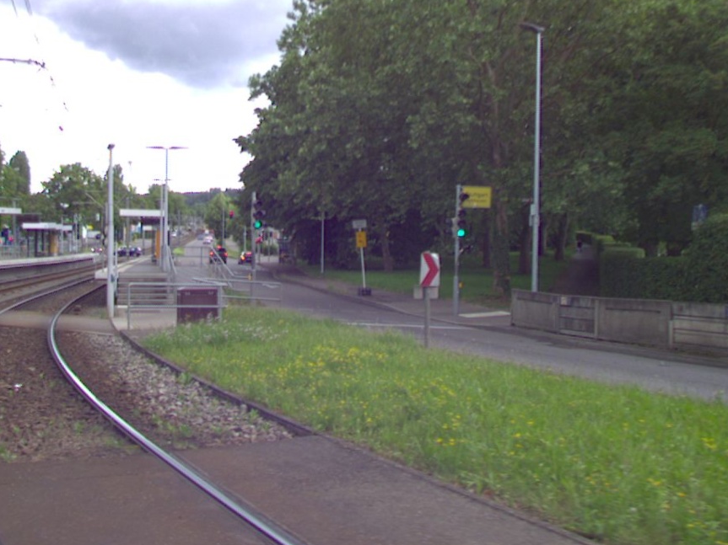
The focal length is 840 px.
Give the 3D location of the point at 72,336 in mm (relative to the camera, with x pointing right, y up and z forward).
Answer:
(-5448, -1181, 15162)

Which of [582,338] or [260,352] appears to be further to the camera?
[582,338]

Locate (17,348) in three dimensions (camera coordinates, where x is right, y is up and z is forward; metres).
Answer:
(-5.69, -1.22, 13.23)

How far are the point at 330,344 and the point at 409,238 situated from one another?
162 feet

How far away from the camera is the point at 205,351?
37.5ft

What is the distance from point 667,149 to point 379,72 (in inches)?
368

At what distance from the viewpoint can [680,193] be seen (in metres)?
25.8

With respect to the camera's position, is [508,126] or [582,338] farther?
[508,126]

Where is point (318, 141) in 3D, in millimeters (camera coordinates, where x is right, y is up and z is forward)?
(-1580, 4275, 28281)

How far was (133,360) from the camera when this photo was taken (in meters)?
11.5

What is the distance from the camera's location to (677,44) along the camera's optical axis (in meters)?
25.0

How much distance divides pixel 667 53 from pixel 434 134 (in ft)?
23.1

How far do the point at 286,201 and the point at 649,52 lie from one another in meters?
31.4

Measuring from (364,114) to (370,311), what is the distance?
9399mm

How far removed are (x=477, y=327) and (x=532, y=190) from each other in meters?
7.96

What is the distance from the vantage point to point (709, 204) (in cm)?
2442

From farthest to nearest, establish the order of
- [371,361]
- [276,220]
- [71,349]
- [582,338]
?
[276,220] → [582,338] → [71,349] → [371,361]

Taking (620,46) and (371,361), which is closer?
(371,361)

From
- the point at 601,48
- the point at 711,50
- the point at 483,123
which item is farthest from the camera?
the point at 483,123

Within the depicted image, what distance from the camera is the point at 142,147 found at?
26799 mm

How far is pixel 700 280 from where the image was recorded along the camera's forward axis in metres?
22.3

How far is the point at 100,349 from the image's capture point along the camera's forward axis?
13.3 metres

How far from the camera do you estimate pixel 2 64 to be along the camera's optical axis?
23.8 meters
